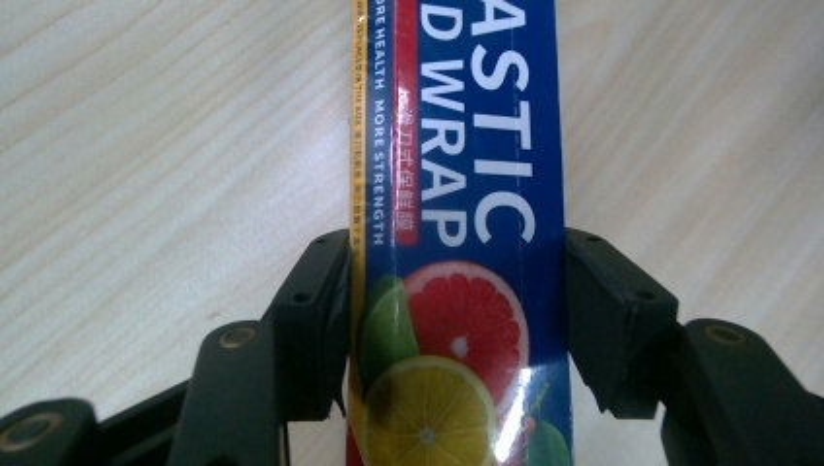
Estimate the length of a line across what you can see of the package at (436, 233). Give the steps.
Actual span ≈ 4.7 cm
Opposite edges: (352, 233), (562, 233)
Span in pixels = 562 − 352 = 210 px
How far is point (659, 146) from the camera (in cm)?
17.2
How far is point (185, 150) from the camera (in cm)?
14.0
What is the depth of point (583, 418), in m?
0.159
